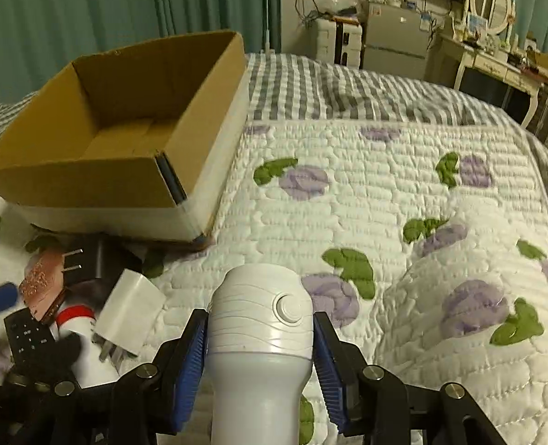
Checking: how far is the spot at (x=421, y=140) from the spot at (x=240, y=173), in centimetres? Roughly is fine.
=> 20 centimeters.
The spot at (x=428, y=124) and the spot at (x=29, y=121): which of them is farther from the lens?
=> The spot at (x=428, y=124).
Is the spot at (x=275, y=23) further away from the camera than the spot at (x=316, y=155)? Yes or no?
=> Yes.
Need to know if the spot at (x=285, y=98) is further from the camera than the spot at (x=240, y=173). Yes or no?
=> Yes.
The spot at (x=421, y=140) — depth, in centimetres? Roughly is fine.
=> 28 centimeters.
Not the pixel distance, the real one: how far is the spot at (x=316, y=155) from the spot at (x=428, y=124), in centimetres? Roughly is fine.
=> 14 centimeters.
